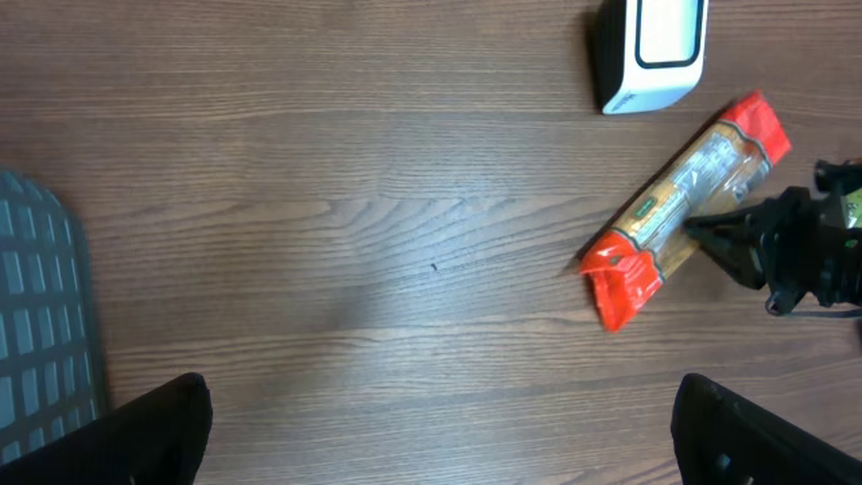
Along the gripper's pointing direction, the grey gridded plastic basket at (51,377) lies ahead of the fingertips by 0.144 m.
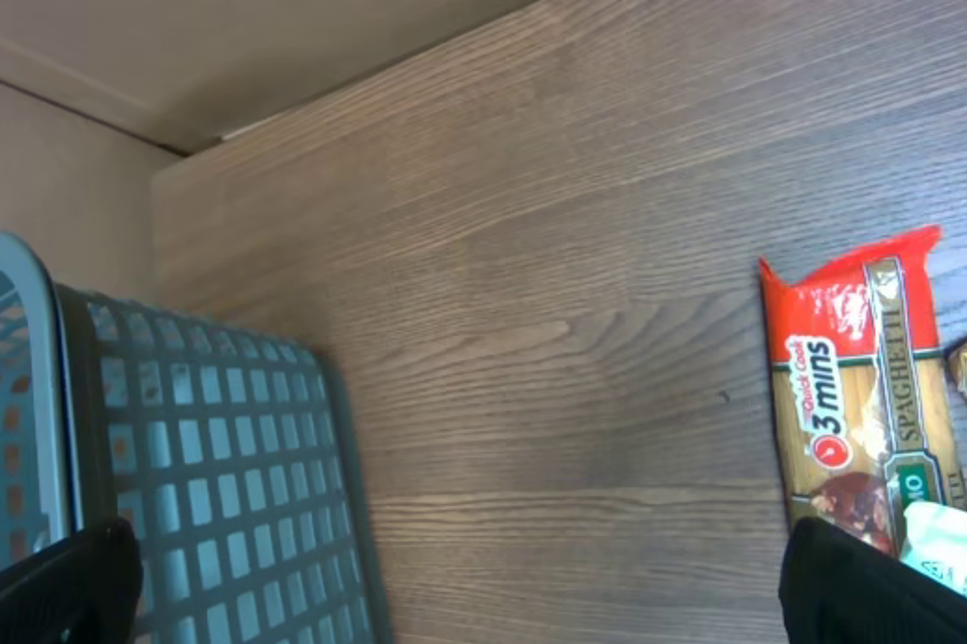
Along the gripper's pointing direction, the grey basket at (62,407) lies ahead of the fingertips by 0.171 m.
